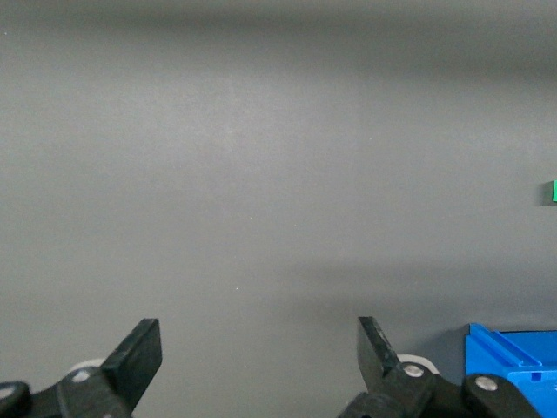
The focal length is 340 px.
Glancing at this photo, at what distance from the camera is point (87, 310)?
598mm

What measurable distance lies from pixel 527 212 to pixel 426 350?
0.292 m

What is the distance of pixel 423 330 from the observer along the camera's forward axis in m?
0.584

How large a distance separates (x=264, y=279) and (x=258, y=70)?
351 millimetres

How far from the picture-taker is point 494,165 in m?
0.555

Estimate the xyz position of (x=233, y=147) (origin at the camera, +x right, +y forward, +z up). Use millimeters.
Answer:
(-80, 566, 109)

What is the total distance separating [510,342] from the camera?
0.509 m

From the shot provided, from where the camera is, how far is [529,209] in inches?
22.04

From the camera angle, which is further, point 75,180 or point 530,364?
point 75,180

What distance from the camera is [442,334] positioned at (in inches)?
22.98

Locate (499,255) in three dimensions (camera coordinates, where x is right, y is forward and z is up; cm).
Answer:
(37.0, 56.8, -7.3)

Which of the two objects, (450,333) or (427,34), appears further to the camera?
(450,333)

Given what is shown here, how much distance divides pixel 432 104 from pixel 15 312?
810 mm

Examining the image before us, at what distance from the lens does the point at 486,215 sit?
1.848 ft

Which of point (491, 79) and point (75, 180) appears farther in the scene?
point (75, 180)

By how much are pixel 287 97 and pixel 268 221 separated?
0.209m

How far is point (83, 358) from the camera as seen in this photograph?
60.5 centimetres

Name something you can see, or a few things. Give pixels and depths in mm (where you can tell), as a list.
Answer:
- green cube [555, 192]
- blue bin [510, 353]: 481 mm
